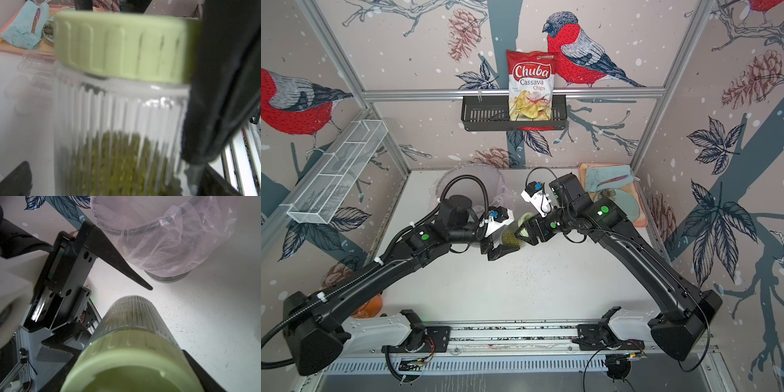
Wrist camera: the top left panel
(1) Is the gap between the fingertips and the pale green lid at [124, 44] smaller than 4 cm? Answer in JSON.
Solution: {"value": false}
